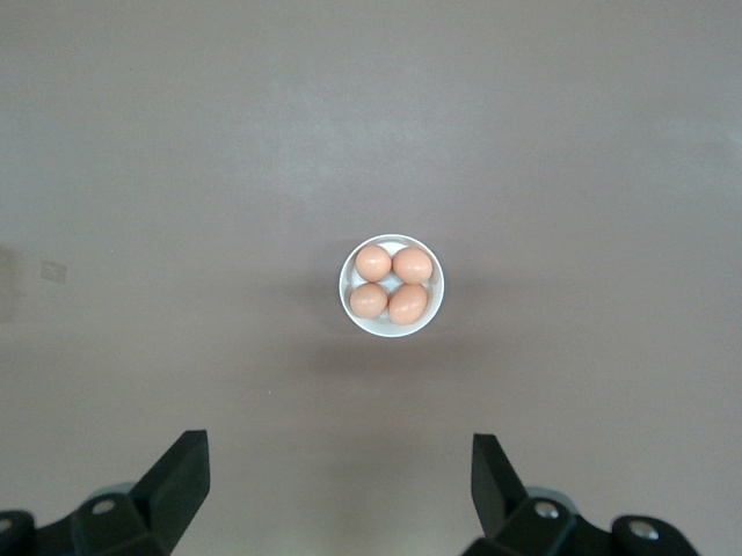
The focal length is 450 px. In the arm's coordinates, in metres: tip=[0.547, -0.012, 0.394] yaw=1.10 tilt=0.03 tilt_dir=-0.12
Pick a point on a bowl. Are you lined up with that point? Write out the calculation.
Bowl: at (383, 327)
Going straight down, the gripper lands at: (358, 287)
Gap right in the picture ≈ 0.029 m
Gap up in the picture ≈ -0.049 m
Picture right, in the arm's axes = (cos(yaw), sin(yaw)) = (cos(1.10), sin(1.10)) = (0.454, 0.891)
Picture up, in the arm's axes = (-sin(yaw), cos(yaw)) = (-0.891, 0.454)
Move = gap right × picture right + gap up × picture up = 0.029 × (0.454, 0.891) + (-0.049) × (-0.891, 0.454) = (0.057, 0.004) m
Goal = tip + move = (0.547, -0.012) + (0.057, 0.004) = (0.604, -0.008) m
Length of the move = √(0.057² + 0.004²) = 0.057 m
Lined up (within 0.02 m)? 0.057 ≥ 0.02, so no
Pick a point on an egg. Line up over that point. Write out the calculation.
Egg: at (408, 304)
Going straight down, the gripper lands at: (358, 287)
Gap right in the picture ≈ 0.058 m
Gap up in the picture ≈ -0.019 m
Picture right, in the arm's axes = (cos(yaw), sin(yaw)) = (cos(1.10), sin(1.10)) = (0.454, 0.891)
Picture up, in the arm's axes = (-sin(yaw), cos(yaw)) = (-0.891, 0.454)
Move = gap right × picture right + gap up × picture up = 0.058 × (0.454, 0.891) + (-0.019) × (-0.891, 0.454) = (0.043, 0.043) m
Goal = tip + move = (0.547, -0.012) + (0.043, 0.043) = (0.590, 0.031) m
Length of the move = √(0.043² + 0.043²) = 0.061 m
Lined up already (within 0.02 m)? 0.061 ≥ 0.02, so no
